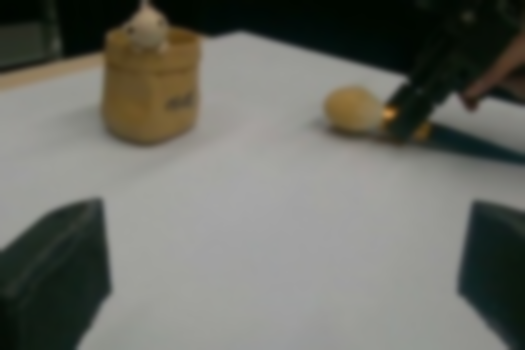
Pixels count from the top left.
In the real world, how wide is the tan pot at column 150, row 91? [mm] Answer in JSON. {"value_mm": 75}
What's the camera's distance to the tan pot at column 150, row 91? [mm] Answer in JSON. {"value_mm": 328}
